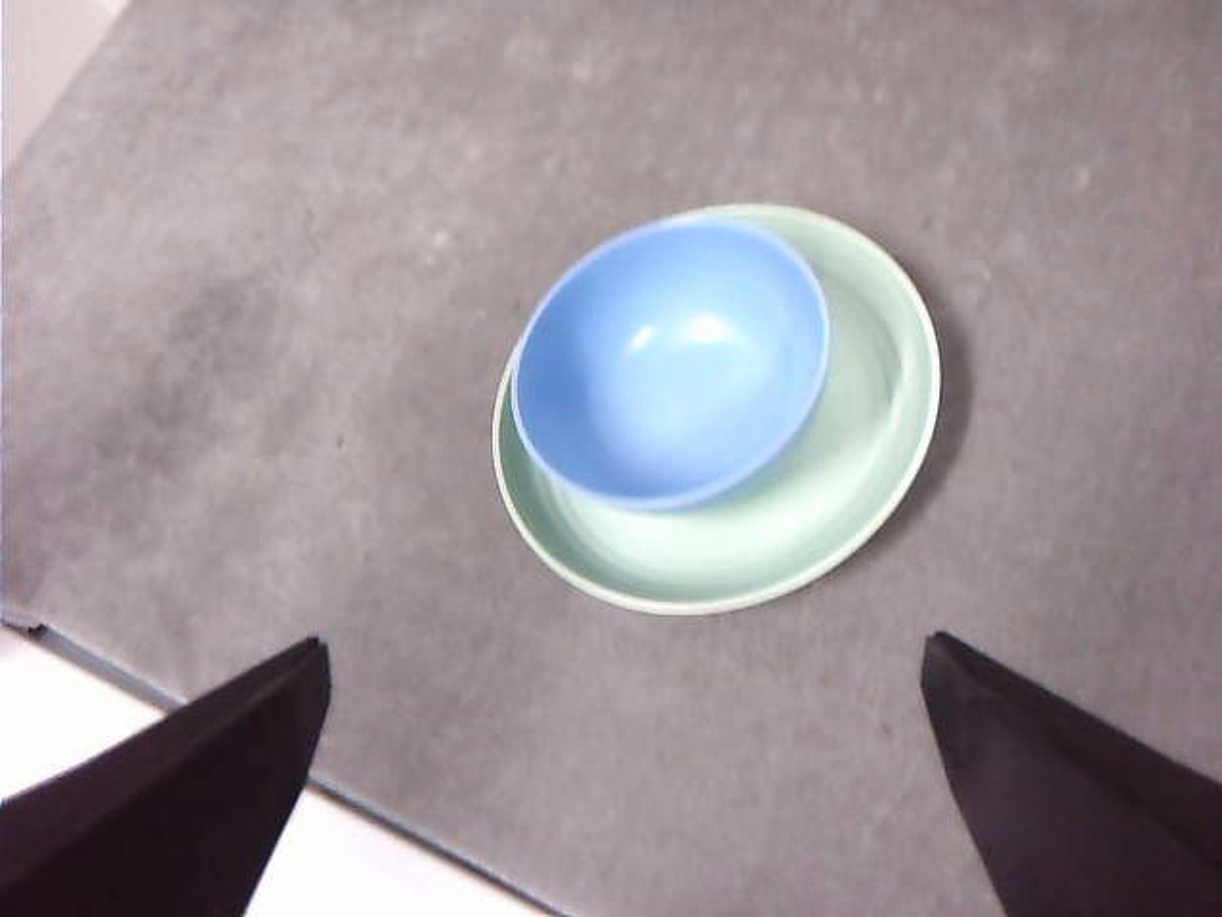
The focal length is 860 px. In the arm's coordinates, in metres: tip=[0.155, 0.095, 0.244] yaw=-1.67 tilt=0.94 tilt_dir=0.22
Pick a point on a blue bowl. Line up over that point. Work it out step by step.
Blue bowl: at (673, 358)
Spot straight below the gripper: (872, 826)
Gap right in the picture: about -0.066 m
Gap up in the picture: about 0.208 m
Picture right, in the arm's axes = (cos(yaw), sin(yaw)) = (cos(-1.67), sin(-1.67)) = (-0.099, -0.995)
Picture up, in the arm's axes = (-sin(yaw), cos(yaw)) = (0.995, -0.099)
Move = gap right * picture right + gap up * picture up = -0.066 * (-0.099, -0.995) + 0.208 * (0.995, -0.099) = (0.213, 0.045) m
New position = tip + move = (0.155, 0.095) + (0.213, 0.045) = (0.368, 0.140) m
Length of the move = sqrt(0.213^2 + 0.045^2) = 0.218 m
Lined up before moving (within 0.02 m)? 0.218 >= 0.02, so no
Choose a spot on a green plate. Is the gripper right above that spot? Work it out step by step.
Green plate: at (745, 549)
Spot straight below the gripper: (872, 826)
Gap right in the picture: about -0.038 m
Gap up in the picture: about 0.108 m
Picture right, in the arm's axes = (cos(yaw), sin(yaw)) = (cos(-1.67), sin(-1.67)) = (-0.099, -0.995)
Picture up, in the arm's axes = (-sin(yaw), cos(yaw)) = (0.995, -0.099)
Move = gap right * picture right + gap up * picture up = -0.038 * (-0.099, -0.995) + 0.108 * (0.995, -0.099) = (0.111, 0.027) m
New position = tip + move = (0.155, 0.095) + (0.111, 0.027) = (0.266, 0.122) m
Length of the move = sqrt(0.111^2 + 0.027^2) = 0.114 m
Lined up (within 0.02 m)? 0.114 >= 0.02, so no
